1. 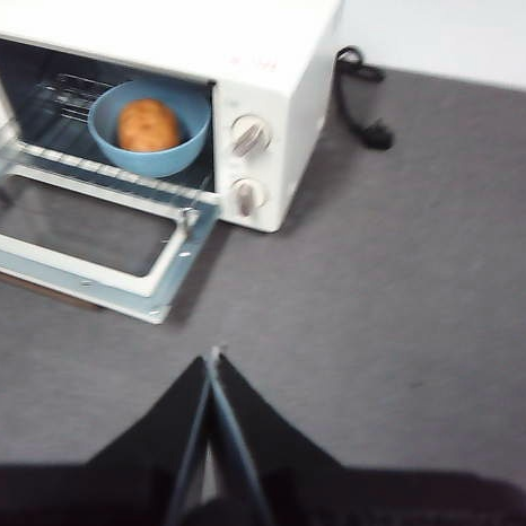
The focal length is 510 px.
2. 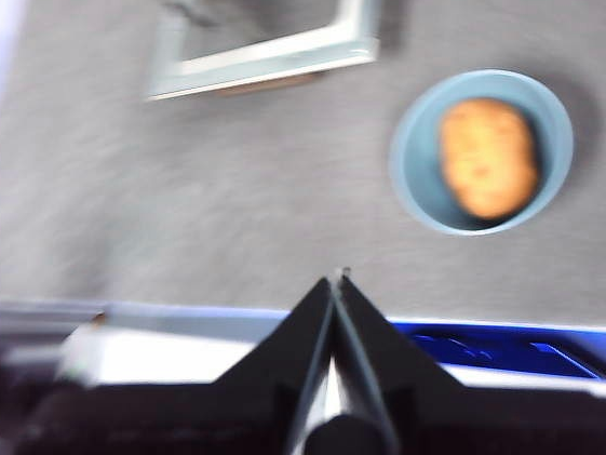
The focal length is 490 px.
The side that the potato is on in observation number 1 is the left.
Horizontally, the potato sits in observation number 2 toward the right.
